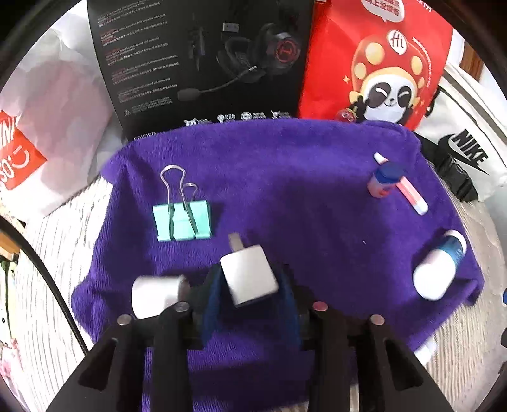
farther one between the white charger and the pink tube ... pink tube
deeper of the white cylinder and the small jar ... small jar
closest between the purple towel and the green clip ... green clip
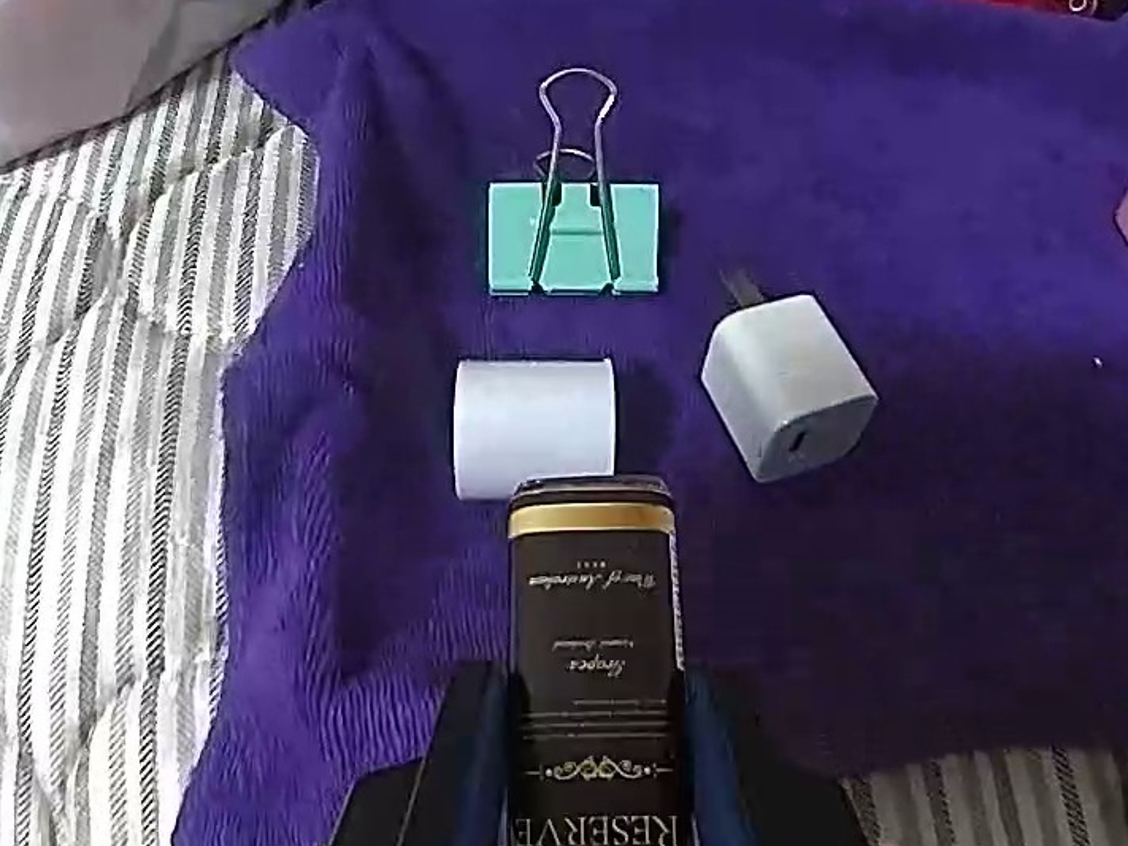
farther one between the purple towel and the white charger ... purple towel
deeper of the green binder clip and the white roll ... green binder clip
